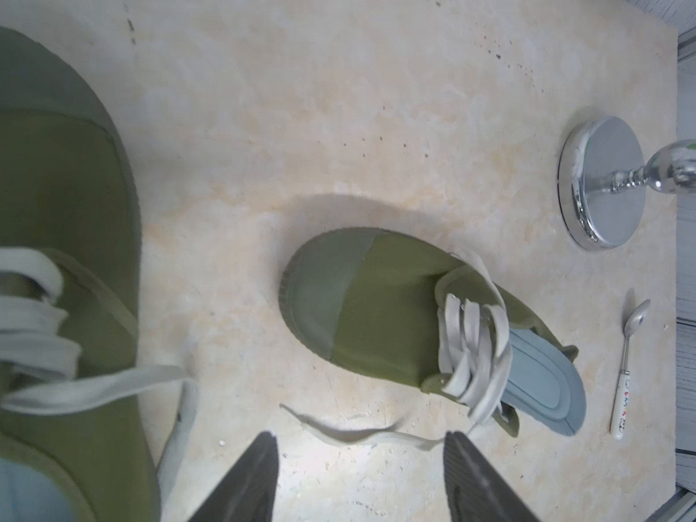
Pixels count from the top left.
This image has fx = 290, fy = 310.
(1) I need the actual distance from the spoon at x=625, y=370 to the spot at x=14, y=38, not the on-screen one. Reply in plain English.
Solution: That's roughly 63.0 centimeters.
(2) Which one's nearer, the spot at x=14, y=38 or the spot at x=651, y=253? Reply in plain English.
Solution: The spot at x=14, y=38 is nearer the lens.
(3) Where along the depth axis is the spot at x=506, y=21, counting from the camera? Reply in plain English.
Solution: About 30.6 centimeters from the camera.
(4) In terms of distance from the camera, does the spot at x=57, y=81 exceed the spoon at x=625, y=370?
Solution: no
(5) Along the camera's depth axis, how much farther is the spot at x=414, y=146 than the spot at x=269, y=246? Reply in plain English.
Solution: Looks like 5.2 centimeters.
(6) What's the depth of the spot at x=155, y=436 in this frame? Reply in plain English.
Solution: 17.6 centimeters.
